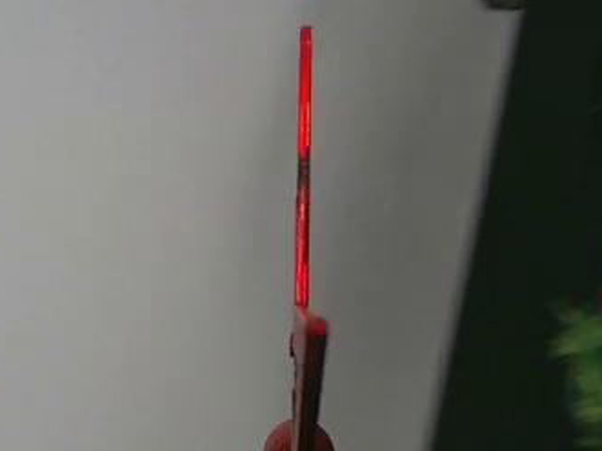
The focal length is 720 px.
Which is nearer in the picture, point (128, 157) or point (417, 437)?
point (128, 157)

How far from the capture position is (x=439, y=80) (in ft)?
2.69

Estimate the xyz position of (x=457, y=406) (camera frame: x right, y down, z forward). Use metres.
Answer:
(0.164, 0.190, 0.742)

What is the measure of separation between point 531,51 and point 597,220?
25.7cm

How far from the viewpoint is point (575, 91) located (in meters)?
0.77

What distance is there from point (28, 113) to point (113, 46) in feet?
0.32

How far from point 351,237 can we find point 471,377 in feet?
0.63

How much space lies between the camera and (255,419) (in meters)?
0.66

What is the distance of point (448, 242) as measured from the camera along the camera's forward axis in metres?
0.81

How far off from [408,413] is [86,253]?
38.0 cm

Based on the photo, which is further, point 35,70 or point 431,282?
point 431,282

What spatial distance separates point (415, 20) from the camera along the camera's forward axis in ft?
2.66

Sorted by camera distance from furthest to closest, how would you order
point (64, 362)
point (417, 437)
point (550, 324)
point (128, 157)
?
point (417, 437), point (550, 324), point (128, 157), point (64, 362)

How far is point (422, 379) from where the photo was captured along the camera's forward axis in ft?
2.53

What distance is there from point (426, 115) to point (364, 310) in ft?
0.76

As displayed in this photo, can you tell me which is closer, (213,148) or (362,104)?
(213,148)

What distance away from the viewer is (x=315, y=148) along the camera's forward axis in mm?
723

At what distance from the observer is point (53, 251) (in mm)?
577

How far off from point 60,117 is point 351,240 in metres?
0.31

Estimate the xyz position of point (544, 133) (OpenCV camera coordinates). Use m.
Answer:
(0.264, -0.099, 0.781)

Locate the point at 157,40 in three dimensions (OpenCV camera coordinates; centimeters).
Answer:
(-12.7, -16.3, 64.3)

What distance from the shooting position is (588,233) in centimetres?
68.7

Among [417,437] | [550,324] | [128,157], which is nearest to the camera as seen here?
[128,157]
